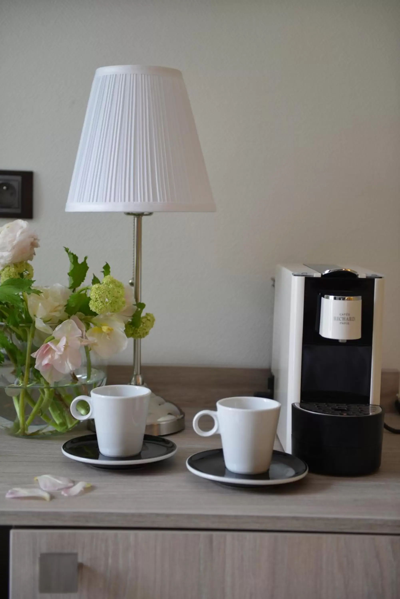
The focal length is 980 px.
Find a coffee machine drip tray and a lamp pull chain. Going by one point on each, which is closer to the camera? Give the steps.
Coffee machine drip tray: at (337, 437), depth ≈ 123.9 cm
Lamp pull chain: at (133, 262), depth ≈ 155.7 cm
Compare the depths: 123.9 < 155.7
Answer: coffee machine drip tray
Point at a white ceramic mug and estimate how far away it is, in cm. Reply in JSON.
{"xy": [244, 432], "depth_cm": 119.7}
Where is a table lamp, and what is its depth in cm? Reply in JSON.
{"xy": [139, 154], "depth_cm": 131.3}
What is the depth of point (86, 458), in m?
1.244
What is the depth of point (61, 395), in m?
1.377
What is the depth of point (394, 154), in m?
1.586
